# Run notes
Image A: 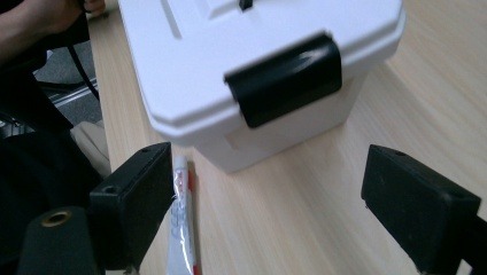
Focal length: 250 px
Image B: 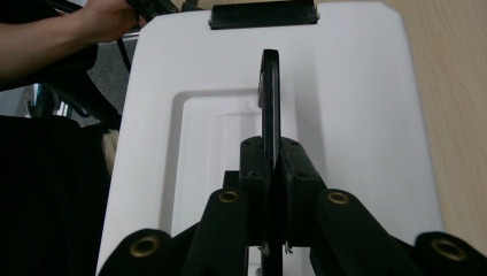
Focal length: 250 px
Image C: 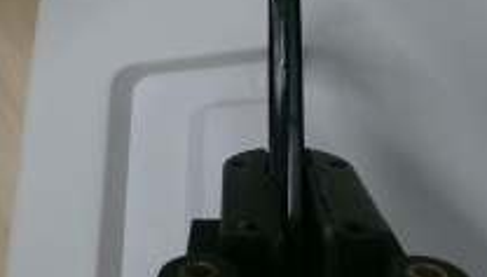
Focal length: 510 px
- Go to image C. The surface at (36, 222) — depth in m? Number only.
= 0.159
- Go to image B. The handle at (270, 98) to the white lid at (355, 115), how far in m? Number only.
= 0.058
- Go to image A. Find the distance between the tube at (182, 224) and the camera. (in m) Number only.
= 0.251
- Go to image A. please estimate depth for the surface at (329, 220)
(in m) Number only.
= 0.244
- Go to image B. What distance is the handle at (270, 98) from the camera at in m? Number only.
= 0.092
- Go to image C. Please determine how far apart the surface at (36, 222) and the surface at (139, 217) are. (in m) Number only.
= 0.034
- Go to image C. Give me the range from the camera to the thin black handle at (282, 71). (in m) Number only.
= 0.094
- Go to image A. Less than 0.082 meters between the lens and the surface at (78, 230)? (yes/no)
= yes
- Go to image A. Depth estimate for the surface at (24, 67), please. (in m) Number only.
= 0.414
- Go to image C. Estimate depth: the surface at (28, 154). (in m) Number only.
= 0.166
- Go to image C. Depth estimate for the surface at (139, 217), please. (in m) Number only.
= 0.155
